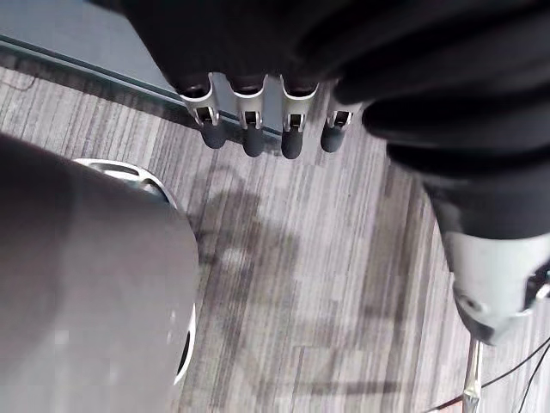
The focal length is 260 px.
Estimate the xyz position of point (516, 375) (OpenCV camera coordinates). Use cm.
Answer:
(81.8, 56.5, 90.3)

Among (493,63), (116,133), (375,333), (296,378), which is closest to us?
(493,63)

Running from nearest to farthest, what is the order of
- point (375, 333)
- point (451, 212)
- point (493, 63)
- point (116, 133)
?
point (493, 63) < point (451, 212) < point (116, 133) < point (375, 333)

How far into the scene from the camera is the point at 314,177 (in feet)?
2.245

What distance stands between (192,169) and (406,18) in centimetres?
58.2

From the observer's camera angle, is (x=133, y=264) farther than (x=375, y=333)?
No

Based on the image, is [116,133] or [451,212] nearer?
[451,212]

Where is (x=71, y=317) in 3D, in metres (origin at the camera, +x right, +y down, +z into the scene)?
(-0.088, 0.043, 0.109)

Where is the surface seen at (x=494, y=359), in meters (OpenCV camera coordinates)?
(0.706, 0.484, 0.869)

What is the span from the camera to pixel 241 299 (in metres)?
0.613

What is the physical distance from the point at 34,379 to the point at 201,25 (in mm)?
132

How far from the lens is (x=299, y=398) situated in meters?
0.651

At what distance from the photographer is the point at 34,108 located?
0.489 meters

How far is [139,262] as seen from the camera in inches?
6.13

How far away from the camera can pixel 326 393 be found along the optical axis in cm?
67.7

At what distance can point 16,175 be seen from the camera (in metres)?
0.089

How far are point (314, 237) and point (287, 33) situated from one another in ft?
2.061

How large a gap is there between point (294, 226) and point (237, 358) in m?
0.334

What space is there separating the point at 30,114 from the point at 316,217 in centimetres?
62.7

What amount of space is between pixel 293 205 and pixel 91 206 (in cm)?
55.3

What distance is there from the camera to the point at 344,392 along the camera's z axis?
0.692 metres

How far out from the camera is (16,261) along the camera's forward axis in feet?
0.283

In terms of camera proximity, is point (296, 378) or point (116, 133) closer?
point (116, 133)
